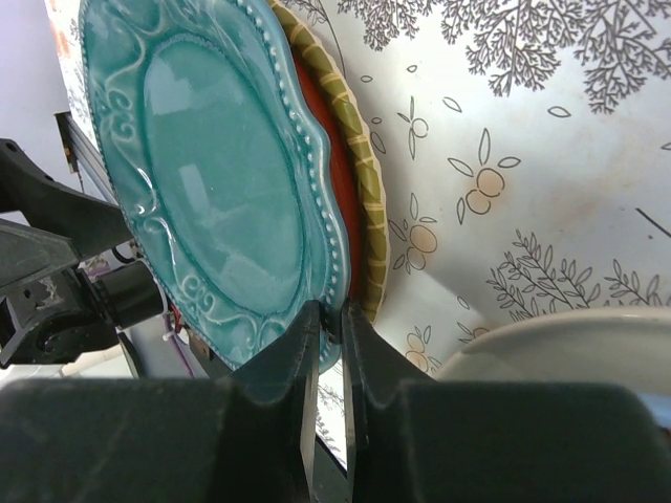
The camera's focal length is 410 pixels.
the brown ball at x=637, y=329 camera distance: Brown ball not visible
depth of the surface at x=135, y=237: 0.265 m
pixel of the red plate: x=348, y=199
